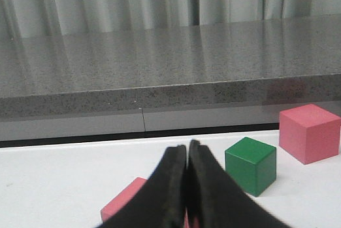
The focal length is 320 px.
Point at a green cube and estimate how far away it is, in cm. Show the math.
Pixel: (250, 164)
Endpoints: (236, 143), (272, 183)
Size in the image = √((272 - 236)² + (183 - 143)²) = 54 px
Physical size ≈ 6.9 cm
Depth = focal length × physical size / size in the image = 320 × 6.9 / 54 = 40.9 cm
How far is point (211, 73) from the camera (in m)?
0.576
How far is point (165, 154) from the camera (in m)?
0.113
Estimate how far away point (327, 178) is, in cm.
42.8
